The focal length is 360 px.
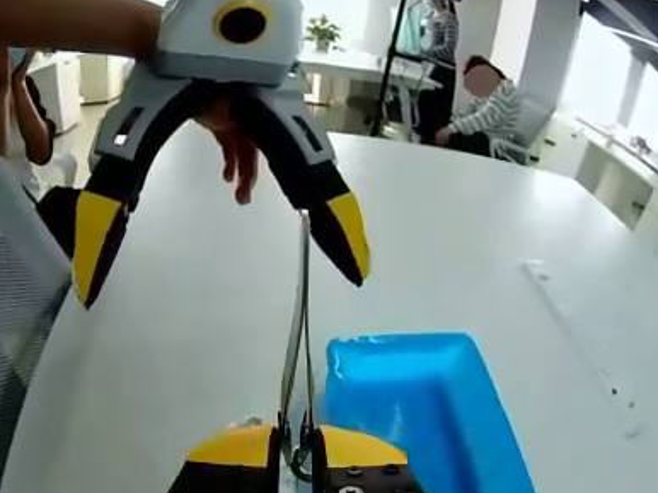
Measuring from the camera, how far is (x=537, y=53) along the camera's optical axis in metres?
3.147

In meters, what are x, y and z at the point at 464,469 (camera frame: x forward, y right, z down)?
(0.221, 0.106, 0.166)

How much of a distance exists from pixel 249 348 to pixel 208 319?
0.161 feet

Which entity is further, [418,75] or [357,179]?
[418,75]

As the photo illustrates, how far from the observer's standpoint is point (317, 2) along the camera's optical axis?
310.7 cm

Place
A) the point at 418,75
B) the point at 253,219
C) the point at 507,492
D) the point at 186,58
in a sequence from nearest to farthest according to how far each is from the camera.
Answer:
the point at 186,58 → the point at 507,492 → the point at 253,219 → the point at 418,75

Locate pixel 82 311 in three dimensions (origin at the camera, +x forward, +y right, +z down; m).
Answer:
(0.279, -0.232, 0.059)

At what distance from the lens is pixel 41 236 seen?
11.04 inches

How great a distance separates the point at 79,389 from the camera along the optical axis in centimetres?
21.7

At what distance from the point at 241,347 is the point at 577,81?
16.531ft

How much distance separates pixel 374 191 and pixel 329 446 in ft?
1.663

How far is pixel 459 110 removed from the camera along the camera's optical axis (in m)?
2.088

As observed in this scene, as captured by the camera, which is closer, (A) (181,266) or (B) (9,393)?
(B) (9,393)

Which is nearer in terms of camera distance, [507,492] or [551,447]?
[507,492]

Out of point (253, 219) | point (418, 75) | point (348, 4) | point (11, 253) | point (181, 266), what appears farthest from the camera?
point (348, 4)

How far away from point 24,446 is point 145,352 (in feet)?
0.445

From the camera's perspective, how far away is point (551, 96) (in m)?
3.506

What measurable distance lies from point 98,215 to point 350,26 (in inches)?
155.83

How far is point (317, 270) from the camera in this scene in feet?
1.276

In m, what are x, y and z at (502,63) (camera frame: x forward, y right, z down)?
(3.501, 2.060, -2.150)

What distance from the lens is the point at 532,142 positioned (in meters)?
1.883

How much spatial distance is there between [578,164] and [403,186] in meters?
2.754

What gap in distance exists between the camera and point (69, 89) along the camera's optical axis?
244.4 centimetres
